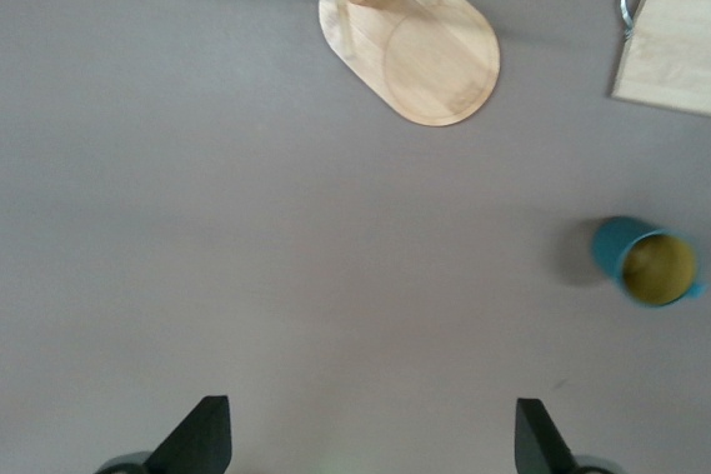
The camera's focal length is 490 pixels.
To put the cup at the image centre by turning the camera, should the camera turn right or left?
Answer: right
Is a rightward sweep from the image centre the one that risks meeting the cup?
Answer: yes
